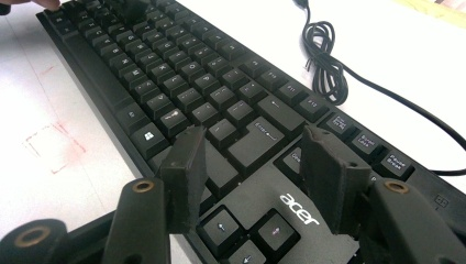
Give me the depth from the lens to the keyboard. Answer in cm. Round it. 18 centimeters.
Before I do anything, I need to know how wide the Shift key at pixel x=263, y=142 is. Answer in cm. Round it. 2 centimeters.
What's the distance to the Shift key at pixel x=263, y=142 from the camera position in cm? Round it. 14 centimeters.
